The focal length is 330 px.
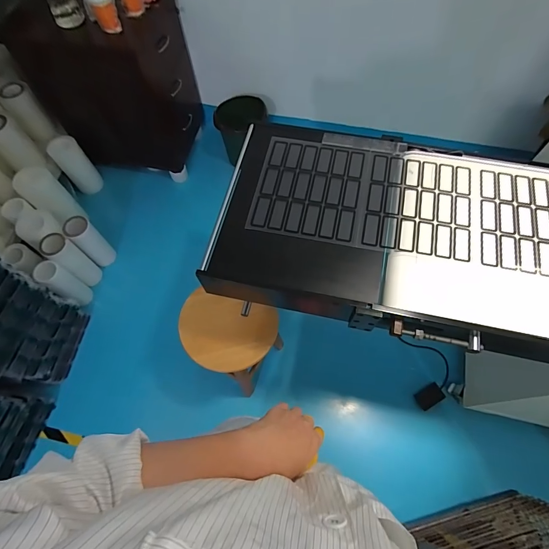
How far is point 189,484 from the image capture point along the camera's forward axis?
0.241m

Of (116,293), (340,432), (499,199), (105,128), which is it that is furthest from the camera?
(105,128)

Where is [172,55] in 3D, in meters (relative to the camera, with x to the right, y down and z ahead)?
(-0.453, -0.964, 1.562)

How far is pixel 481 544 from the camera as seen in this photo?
2.740ft

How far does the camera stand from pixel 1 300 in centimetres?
102.9

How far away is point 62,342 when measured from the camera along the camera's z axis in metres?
1.340

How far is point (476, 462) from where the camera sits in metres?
1.237

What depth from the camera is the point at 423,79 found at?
5.532 feet

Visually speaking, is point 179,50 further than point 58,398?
Yes

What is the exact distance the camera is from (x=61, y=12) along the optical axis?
1333 millimetres

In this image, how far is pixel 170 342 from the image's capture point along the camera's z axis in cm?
146.0

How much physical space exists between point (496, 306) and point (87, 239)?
152.0 centimetres

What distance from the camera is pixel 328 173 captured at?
0.801 meters

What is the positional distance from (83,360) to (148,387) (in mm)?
314

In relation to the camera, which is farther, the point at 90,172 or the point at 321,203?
the point at 90,172

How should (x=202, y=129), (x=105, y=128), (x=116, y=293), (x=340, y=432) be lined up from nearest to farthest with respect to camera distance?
(x=340, y=432) → (x=116, y=293) → (x=105, y=128) → (x=202, y=129)

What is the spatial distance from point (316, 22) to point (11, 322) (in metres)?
1.926

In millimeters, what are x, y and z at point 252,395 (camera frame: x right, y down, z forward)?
(-90, 504, 1341)

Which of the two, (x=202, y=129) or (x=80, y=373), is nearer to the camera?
(x=80, y=373)

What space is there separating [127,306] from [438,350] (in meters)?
1.360

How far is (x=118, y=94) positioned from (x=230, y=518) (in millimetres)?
1807

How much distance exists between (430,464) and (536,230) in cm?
101.8

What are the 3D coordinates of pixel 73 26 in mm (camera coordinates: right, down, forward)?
(-783, -957, 1380)
